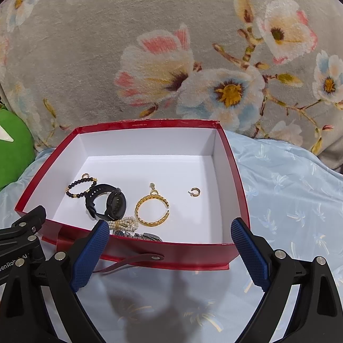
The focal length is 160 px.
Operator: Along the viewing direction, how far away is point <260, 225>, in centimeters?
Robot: Around 24.8 cm.
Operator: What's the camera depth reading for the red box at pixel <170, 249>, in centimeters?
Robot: Around 14.9 cm.
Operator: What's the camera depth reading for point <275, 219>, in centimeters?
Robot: Around 25.3 cm.
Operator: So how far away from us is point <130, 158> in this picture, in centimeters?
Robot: Around 37.2 cm.
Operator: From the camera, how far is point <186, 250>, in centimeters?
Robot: Around 14.7 cm.
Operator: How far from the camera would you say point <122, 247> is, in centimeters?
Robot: Around 16.2 cm.
